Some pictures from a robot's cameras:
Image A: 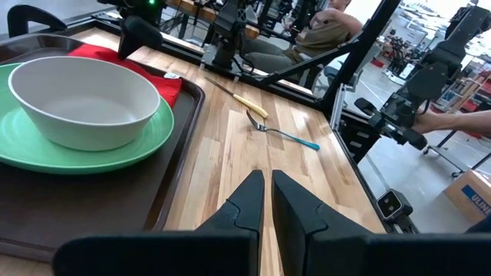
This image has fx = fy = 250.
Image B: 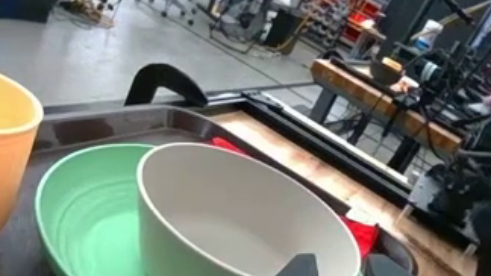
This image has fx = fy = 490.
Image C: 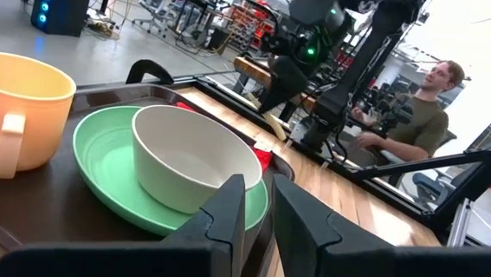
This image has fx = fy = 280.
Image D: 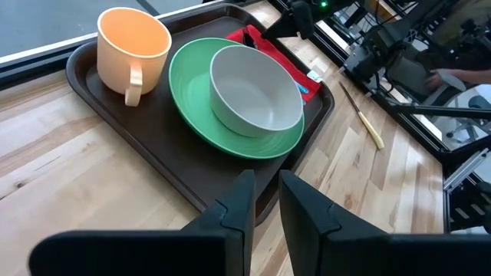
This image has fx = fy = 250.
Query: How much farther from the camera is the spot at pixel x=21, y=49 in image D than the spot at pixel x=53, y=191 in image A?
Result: 91.8 cm
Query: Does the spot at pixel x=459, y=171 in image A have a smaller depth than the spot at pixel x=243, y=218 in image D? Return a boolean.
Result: false
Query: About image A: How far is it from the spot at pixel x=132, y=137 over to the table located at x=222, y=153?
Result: approximately 16.1 cm
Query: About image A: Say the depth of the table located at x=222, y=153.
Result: approximately 44.9 cm
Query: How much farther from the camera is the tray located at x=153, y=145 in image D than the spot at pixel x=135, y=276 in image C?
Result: 31.0 cm
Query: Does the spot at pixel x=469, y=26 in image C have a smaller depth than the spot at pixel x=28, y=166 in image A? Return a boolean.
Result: false
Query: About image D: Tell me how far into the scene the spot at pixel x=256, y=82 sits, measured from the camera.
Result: approximately 47.2 cm
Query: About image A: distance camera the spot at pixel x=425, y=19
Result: approximately 420.8 cm
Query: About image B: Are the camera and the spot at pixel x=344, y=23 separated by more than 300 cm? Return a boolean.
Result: true
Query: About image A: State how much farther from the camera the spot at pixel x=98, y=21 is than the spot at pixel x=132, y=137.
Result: approximately 35.4 cm
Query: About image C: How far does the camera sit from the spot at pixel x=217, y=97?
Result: approximately 80.2 cm
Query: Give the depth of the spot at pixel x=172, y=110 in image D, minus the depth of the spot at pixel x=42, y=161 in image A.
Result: 9.9 cm
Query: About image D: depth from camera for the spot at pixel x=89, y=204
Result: approximately 27.7 cm
